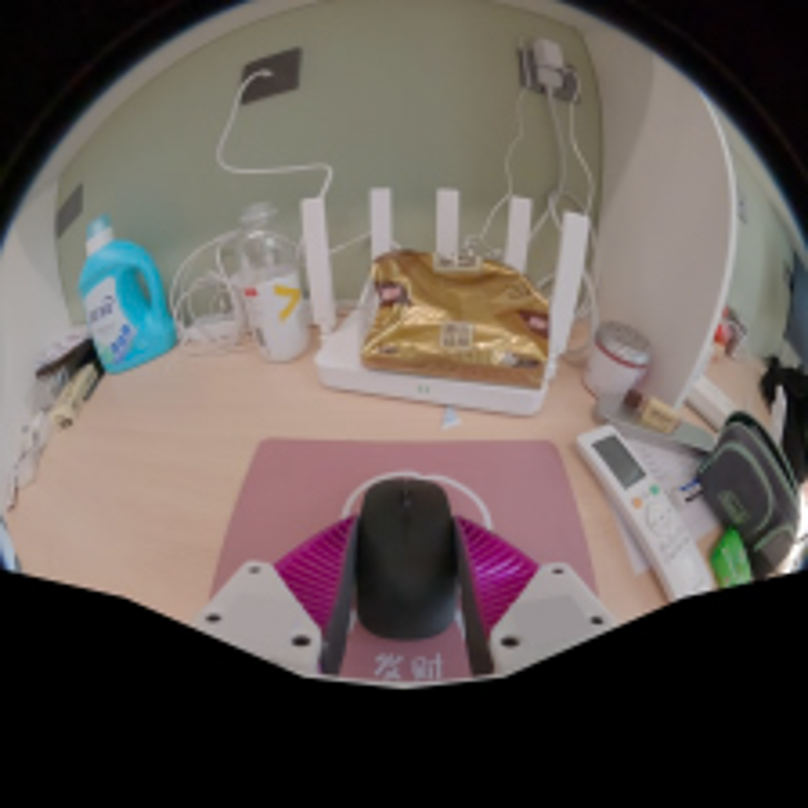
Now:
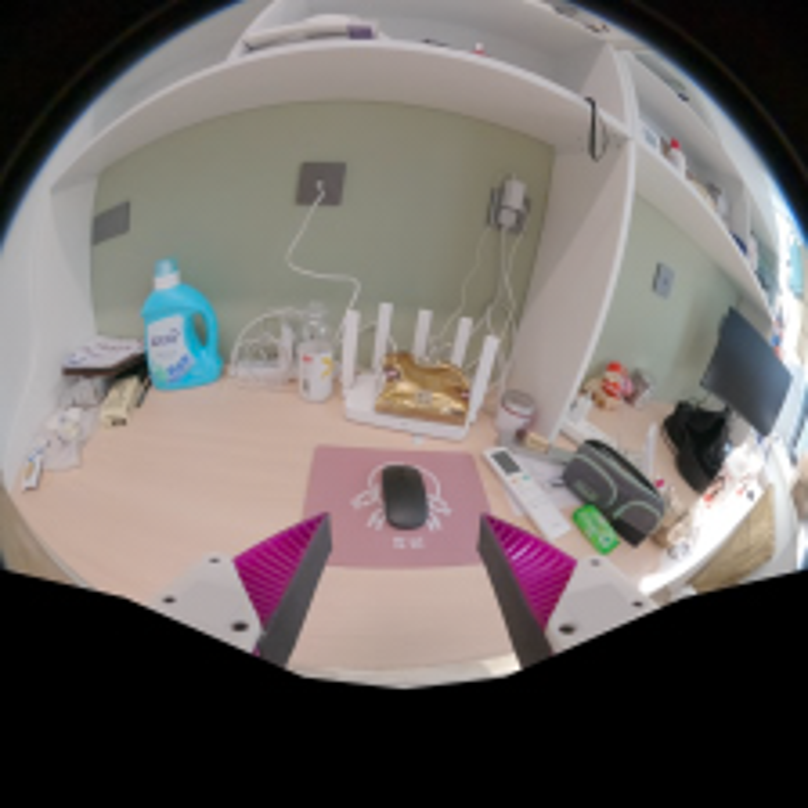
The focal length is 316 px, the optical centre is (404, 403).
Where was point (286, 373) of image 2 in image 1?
[243, 323]
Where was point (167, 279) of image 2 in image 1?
[98, 239]
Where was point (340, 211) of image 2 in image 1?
[298, 97]
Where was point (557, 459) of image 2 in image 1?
[685, 446]
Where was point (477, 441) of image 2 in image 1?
[564, 416]
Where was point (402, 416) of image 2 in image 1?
[417, 374]
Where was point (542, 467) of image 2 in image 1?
[667, 461]
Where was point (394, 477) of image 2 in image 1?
[391, 514]
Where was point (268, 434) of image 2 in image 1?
[199, 423]
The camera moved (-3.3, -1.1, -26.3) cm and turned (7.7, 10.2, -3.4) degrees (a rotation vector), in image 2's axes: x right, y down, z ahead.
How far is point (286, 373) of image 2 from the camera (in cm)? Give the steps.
Match in image 1: (243, 323)
Lens distortion: too large to triangulate
Depth ~ 60.3 cm
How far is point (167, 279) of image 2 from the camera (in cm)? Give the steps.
Match in image 1: (98, 239)
Lens distortion: too large to triangulate
Depth ~ 43.8 cm
